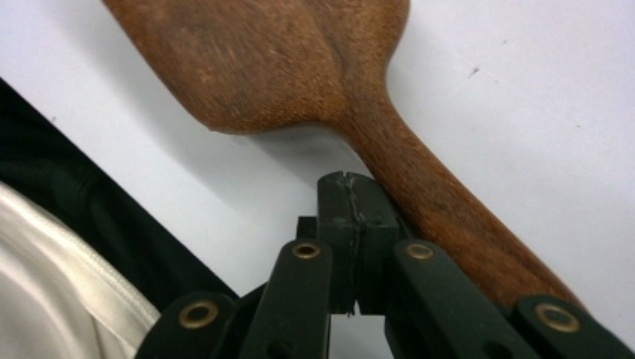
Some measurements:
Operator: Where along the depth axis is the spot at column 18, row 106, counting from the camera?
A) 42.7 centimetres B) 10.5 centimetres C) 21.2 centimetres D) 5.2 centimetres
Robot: C
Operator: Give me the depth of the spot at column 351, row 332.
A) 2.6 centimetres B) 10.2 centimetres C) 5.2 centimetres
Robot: B
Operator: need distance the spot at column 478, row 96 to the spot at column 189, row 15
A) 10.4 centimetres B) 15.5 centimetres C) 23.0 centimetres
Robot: A
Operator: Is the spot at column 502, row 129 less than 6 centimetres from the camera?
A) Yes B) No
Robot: B
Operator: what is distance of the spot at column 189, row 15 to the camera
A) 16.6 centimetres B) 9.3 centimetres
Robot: B
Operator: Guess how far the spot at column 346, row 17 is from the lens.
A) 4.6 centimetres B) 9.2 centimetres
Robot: B
